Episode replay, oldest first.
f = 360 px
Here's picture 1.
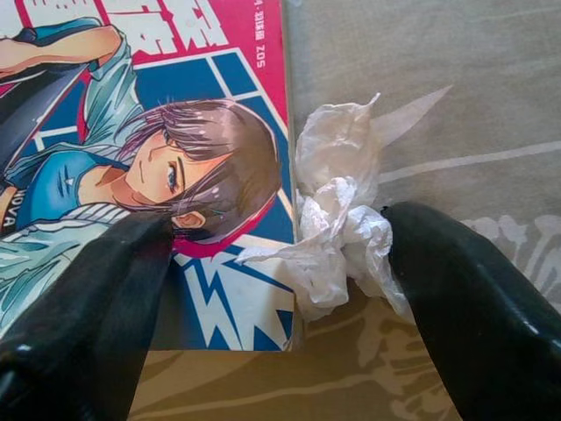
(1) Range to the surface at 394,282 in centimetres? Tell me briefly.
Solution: Close to 9.7 cm.
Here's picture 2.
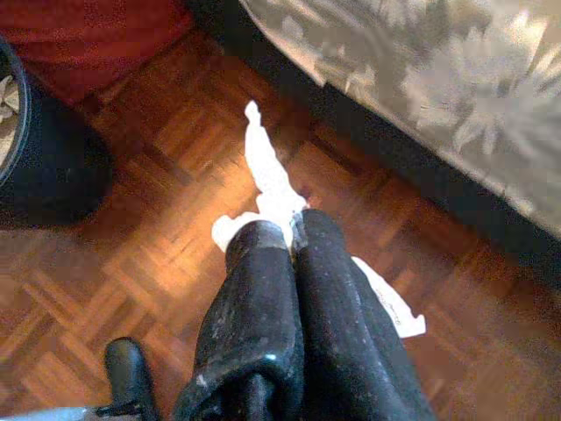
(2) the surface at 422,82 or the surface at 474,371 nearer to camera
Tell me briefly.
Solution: Looks like the surface at 422,82.
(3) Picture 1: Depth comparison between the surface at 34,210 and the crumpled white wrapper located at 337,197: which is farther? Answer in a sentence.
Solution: That would be the surface at 34,210.
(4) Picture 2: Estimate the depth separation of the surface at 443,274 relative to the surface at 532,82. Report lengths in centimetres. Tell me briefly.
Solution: By about 34.1 cm.
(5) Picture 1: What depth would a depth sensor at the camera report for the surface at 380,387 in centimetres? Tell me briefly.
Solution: 11.2 cm, roughly.
